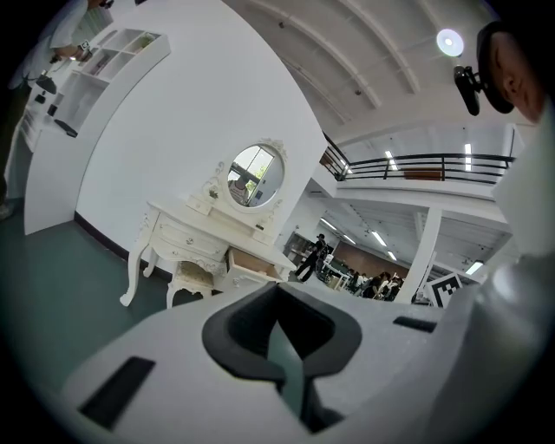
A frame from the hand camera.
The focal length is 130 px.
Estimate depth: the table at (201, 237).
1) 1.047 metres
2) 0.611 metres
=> 2
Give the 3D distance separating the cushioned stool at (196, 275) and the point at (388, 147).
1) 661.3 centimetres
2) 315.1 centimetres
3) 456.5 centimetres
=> 1
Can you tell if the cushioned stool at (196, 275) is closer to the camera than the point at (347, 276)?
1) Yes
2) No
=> 1
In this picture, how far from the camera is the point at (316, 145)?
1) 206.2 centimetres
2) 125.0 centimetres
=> 2
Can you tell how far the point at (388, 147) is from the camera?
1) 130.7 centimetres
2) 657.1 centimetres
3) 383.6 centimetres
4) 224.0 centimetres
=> 3
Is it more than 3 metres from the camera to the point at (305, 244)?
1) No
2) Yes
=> 2
